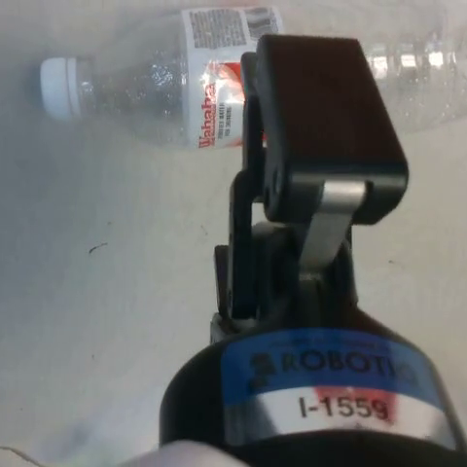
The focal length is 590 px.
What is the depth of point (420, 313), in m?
0.507
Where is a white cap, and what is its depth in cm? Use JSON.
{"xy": [57, 72], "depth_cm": 29.7}
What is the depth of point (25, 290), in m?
0.449
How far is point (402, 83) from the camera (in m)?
0.289
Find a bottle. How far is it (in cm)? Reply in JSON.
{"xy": [168, 80], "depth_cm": 28.3}
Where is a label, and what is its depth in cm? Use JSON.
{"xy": [220, 33], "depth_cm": 28.6}
